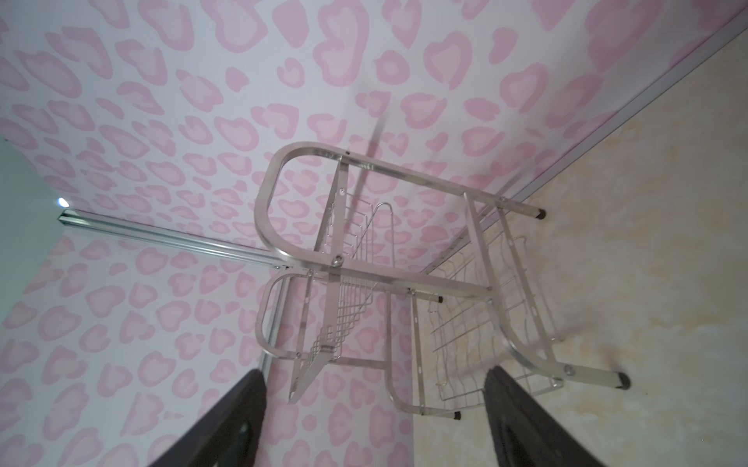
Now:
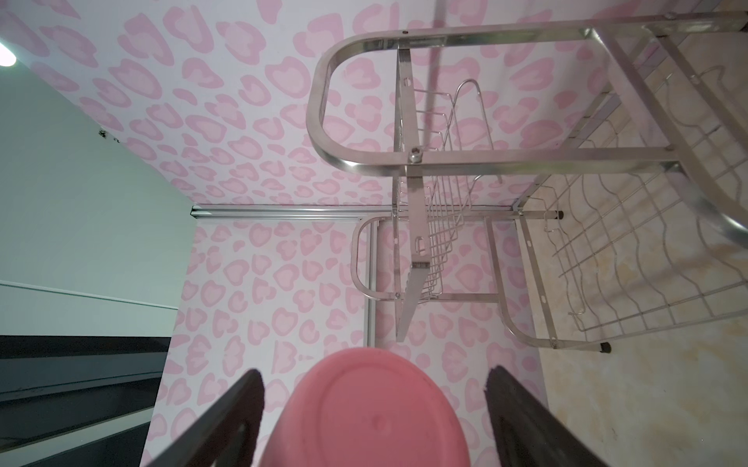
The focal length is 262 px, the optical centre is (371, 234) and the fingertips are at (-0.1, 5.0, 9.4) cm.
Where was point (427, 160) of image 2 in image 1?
[345, 266]
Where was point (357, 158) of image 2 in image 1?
[290, 251]
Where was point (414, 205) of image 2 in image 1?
[330, 297]
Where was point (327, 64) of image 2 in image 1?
[282, 159]
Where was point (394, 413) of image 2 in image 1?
out of view
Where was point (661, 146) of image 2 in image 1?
[485, 286]
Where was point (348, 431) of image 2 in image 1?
out of view
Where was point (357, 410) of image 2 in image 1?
out of view
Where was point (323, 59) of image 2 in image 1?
[278, 153]
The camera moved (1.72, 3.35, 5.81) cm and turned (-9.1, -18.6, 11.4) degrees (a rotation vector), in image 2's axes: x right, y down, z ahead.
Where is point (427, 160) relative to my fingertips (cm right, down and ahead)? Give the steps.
In image 1: (345, 266)
Lens distortion: small, but non-square pixels can throw off triangulation
Depth by eye ~ 18.2 cm
Right of the camera ~ 3.9 cm
Down from the camera ~ -4.8 cm
Offset = (right, down, depth) - fingertips = (3.9, -4.8, 18.2) - (-0.1, 5.0, 9.4) = (4.0, -9.8, 8.8) cm
Would the fingertips close on that exact spot? no
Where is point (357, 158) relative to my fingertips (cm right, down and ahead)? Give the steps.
In image 1: (290, 251)
Lens distortion: small, but non-square pixels can throw off triangulation
Depth by eye ~ 18.8 cm
Right of the camera ~ -1.1 cm
Down from the camera ~ -5.1 cm
Offset = (right, down, depth) - fingertips = (-1.1, -5.1, 18.8) - (-0.1, 5.0, 9.4) = (-1.0, -10.1, 9.4) cm
Would the fingertips close on that exact spot? no
